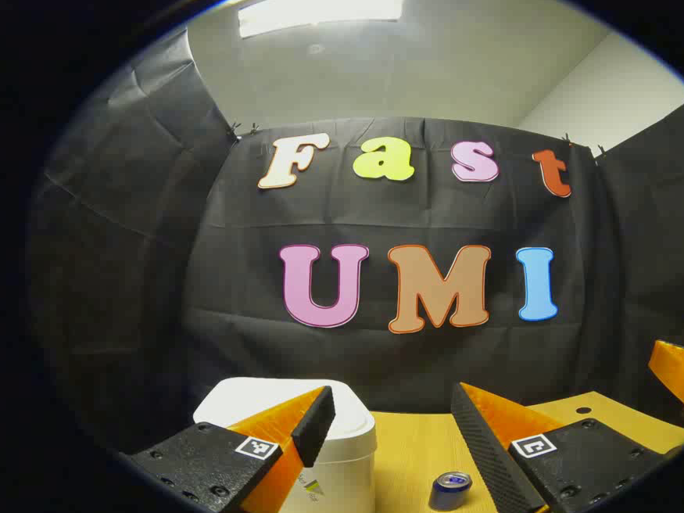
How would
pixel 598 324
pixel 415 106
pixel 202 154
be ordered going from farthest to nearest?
pixel 415 106, pixel 202 154, pixel 598 324

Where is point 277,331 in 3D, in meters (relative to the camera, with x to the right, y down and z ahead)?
(-0.235, 0.293, 0.816)

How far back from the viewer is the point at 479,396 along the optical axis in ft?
0.338

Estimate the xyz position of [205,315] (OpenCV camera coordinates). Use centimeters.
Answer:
(-55.8, 24.8, 85.5)

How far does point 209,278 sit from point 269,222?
1.150 ft

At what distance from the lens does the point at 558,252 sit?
2.077ft

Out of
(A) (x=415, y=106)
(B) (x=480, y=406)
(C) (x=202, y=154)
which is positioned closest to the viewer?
(B) (x=480, y=406)

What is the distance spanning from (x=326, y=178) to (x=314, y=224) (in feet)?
0.739

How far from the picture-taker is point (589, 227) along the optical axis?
58.8 centimetres

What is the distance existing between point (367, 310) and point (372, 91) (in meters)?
2.050

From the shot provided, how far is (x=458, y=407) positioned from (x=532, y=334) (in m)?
0.768

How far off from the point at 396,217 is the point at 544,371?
0.835 meters

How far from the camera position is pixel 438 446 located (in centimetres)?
42.9

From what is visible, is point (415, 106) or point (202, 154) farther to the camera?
point (415, 106)

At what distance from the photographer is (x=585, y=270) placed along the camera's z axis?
1.866 ft

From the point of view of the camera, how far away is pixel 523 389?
0.569 metres

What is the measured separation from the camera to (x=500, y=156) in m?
0.779

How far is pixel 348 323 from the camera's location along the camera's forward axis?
30.59 inches

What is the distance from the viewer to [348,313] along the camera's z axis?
0.781 meters

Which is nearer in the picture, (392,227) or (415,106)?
(392,227)

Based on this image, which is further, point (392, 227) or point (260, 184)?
point (260, 184)

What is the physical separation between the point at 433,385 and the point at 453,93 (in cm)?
234.8

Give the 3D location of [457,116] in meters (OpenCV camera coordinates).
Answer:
(0.999, -1.546, 1.817)
